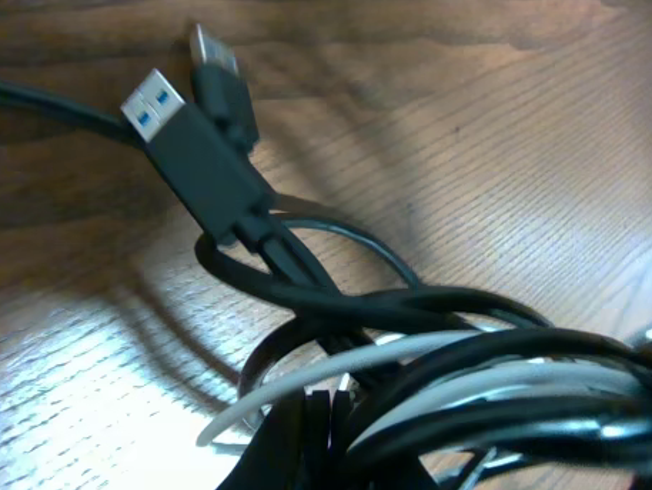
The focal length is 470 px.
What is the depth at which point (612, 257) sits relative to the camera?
29.7 centimetres

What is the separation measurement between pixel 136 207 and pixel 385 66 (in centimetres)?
9.3

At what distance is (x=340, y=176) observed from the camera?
0.151 metres

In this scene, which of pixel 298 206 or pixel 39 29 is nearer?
pixel 39 29

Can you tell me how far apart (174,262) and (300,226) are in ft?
0.128

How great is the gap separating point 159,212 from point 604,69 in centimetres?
25.2

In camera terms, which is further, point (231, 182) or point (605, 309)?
point (605, 309)

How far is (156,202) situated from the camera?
4.57 inches

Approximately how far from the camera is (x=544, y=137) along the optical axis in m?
0.223

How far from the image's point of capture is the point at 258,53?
0.127 m

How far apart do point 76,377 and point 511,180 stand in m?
0.186

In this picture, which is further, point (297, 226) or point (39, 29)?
point (297, 226)

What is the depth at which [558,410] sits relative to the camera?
0.064 meters

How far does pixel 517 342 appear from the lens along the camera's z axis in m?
0.070

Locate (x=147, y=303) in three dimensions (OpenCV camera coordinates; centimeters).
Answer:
(-4.6, 1.5, 11.9)

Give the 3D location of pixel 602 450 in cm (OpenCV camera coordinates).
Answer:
(3.8, 2.8, 6.2)

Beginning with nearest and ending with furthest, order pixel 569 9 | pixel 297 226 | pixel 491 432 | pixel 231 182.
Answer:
pixel 491 432 < pixel 231 182 < pixel 297 226 < pixel 569 9

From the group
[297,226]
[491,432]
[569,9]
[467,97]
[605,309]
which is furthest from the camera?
[605,309]

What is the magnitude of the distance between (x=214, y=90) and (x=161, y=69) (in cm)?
2.0

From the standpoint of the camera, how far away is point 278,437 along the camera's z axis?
0.070 meters

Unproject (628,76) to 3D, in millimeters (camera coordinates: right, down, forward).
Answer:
(179, -100, 271)

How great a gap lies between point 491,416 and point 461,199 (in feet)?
0.447

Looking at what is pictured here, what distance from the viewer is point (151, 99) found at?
0.311 feet
